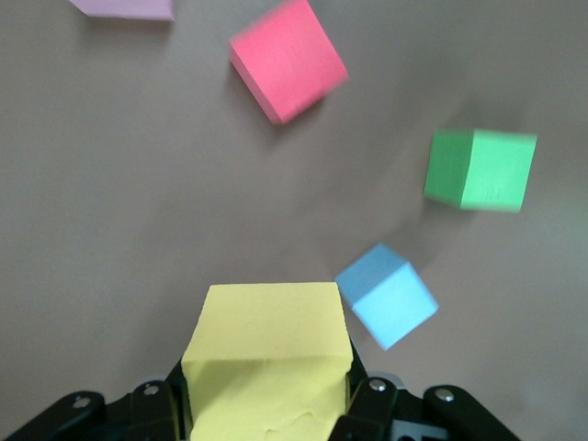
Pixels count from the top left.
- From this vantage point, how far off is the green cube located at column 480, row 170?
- 0.293 m.
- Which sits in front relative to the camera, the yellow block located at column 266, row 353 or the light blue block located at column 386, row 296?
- The yellow block.
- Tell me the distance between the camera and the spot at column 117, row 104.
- 0.284 m.
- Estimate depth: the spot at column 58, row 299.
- 0.312 m.
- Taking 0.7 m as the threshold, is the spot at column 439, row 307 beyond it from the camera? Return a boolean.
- False
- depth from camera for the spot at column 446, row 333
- 0.405 m.
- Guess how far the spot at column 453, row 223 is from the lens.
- 0.369 m.
